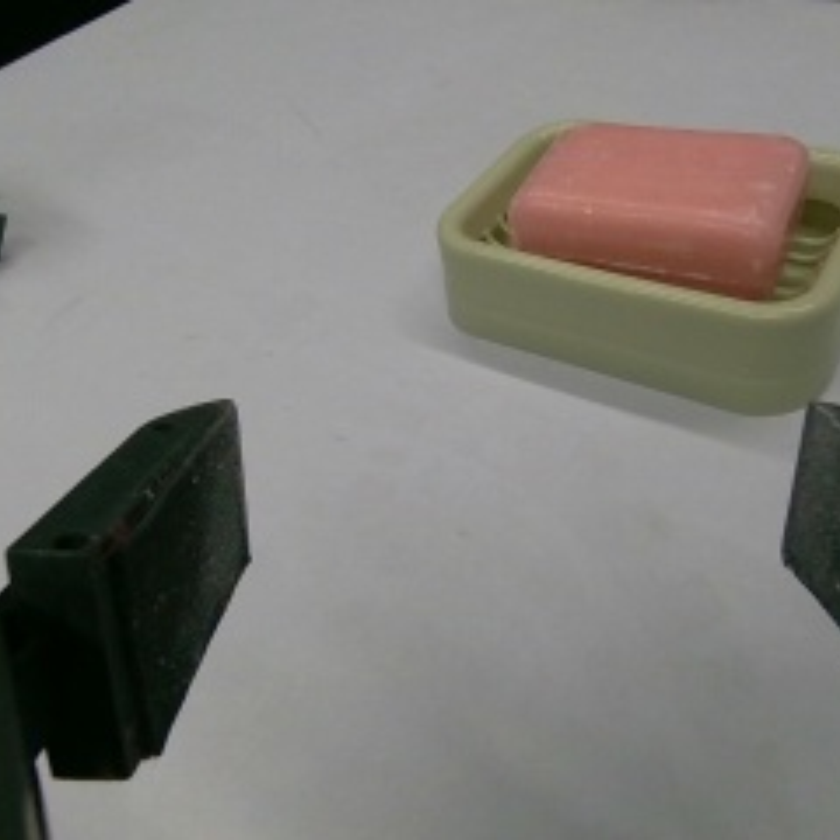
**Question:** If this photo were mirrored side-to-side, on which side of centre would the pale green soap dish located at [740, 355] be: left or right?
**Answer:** left

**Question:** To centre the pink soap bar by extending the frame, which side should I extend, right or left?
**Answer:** right

